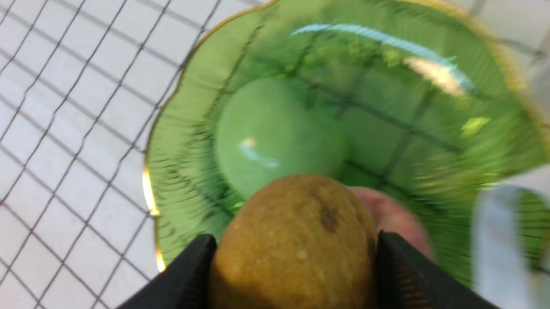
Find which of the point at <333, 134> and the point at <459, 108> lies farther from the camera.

point at <459, 108>

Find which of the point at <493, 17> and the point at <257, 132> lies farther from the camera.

point at <493, 17>

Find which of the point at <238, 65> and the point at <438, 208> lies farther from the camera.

point at <238, 65>

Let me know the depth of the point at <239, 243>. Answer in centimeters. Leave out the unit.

9.7

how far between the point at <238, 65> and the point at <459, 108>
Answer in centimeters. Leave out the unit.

16.8

